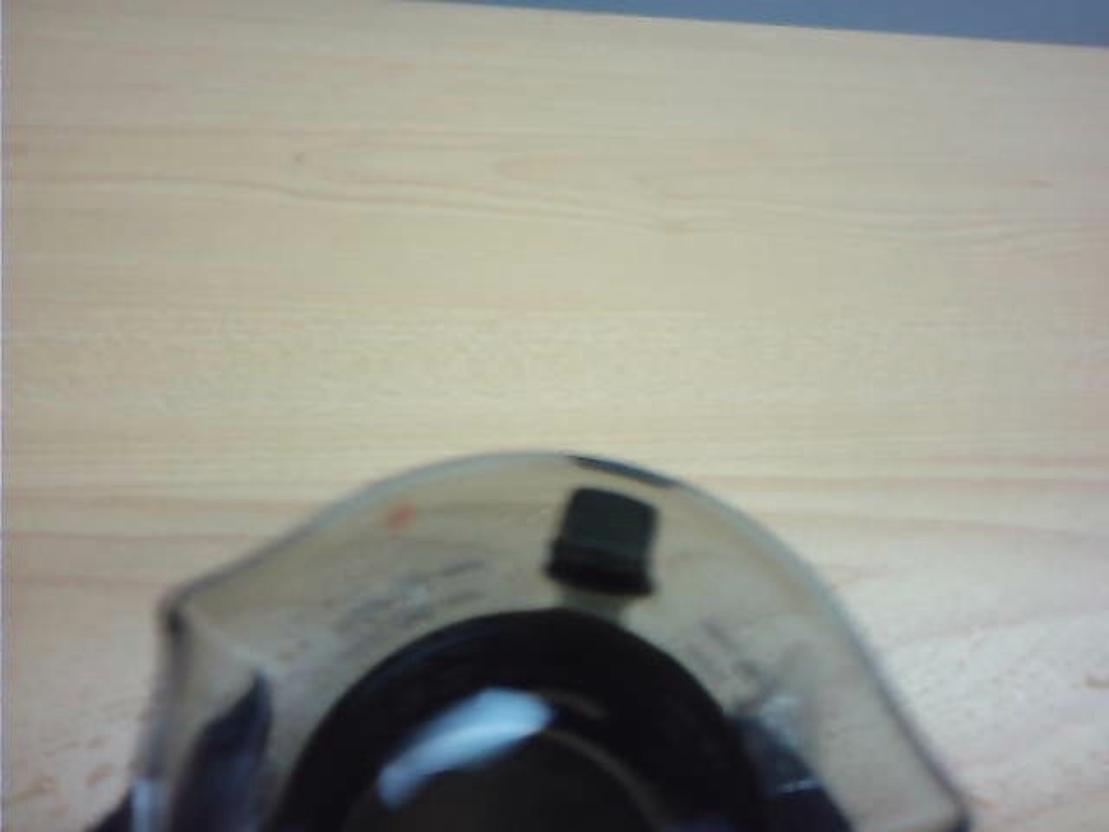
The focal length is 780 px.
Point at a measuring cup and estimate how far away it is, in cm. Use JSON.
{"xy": [555, 678], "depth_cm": 13.0}
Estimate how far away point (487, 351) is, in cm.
19.2
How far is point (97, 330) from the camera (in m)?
0.182
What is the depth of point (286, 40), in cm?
33.3
